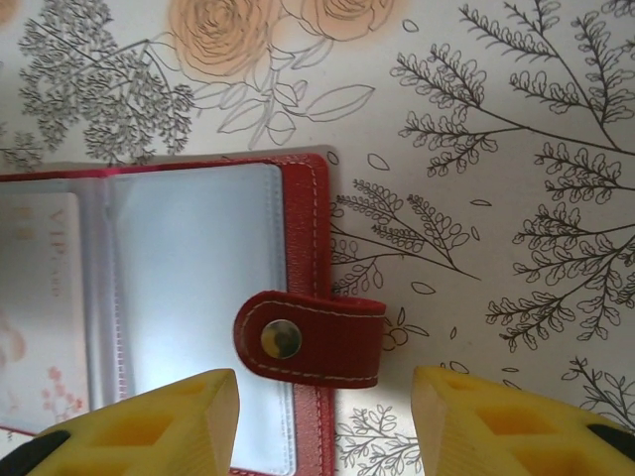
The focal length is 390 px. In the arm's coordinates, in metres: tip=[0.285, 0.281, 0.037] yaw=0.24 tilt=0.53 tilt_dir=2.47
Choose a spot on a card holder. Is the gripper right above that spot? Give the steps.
Card holder: at (203, 252)
Spot straight below the gripper: (325, 385)
Error right in the image ≈ -0.043 m
Error up in the image ≈ 0.031 m
Image right, in the arm's axes = (cos(yaw), sin(yaw)) = (cos(0.24), sin(0.24)) = (0.971, 0.238)
Image up, in the arm's axes = (-sin(yaw), cos(yaw)) = (-0.238, 0.971)
Move = error right × image right + error up × image up = -0.043 × (0.971, 0.238) + 0.031 × (-0.238, 0.971) = (-0.049, 0.020) m
Goal = tip + move = (0.285, 0.281) + (-0.049, 0.020) = (0.236, 0.301) m
Distance to move = √((-0.049)² + 0.020²) = 0.053 m
Lined up (within 0.02 m)? 0.053 ≥ 0.02, so no
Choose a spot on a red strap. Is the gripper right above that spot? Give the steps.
Red strap: at (340, 329)
Spot straight below the gripper: (325, 385)
Error right in the image ≈ 0.003 m
Error up in the image ≈ 0.014 m
Image right, in the arm's axes = (cos(yaw), sin(yaw)) = (cos(0.24), sin(0.24)) = (0.971, 0.238)
Image up, in the arm's axes = (-sin(yaw), cos(yaw)) = (-0.238, 0.971)
Move = error right × image right + error up × image up = 0.003 × (0.971, 0.238) + 0.014 × (-0.238, 0.971) = (0.000, 0.014) m
Goal = tip + move = (0.285, 0.281) + (0.000, 0.014) = (0.285, 0.295) m
Distance to move = √(0.000² + 0.014²) = 0.014 m
Lined up (within 0.02 m)? 0.014 < 0.02, so yes
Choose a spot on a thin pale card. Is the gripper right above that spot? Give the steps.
Thin pale card: at (43, 336)
Spot straight below the gripper: (325, 385)
Error right in the image ≈ -0.121 m
Error up in the image ≈ -0.002 m
Image right, in the arm's axes = (cos(yaw), sin(yaw)) = (cos(0.24), sin(0.24)) = (0.971, 0.238)
Image up, in the arm's axes = (-sin(yaw), cos(yaw)) = (-0.238, 0.971)
Move = error right × image right + error up × image up = -0.121 × (0.971, 0.238) + (-0.002) × (-0.238, 0.971) = (-0.117, -0.031) m
Goal = tip + move = (0.285, 0.281) + (-0.117, -0.031) = (0.168, 0.250) m
Distance to move = √((-0.117)² + (-0.031)²) = 0.121 m
Lined up (within 0.02 m)? 0.121 ≥ 0.02, so no
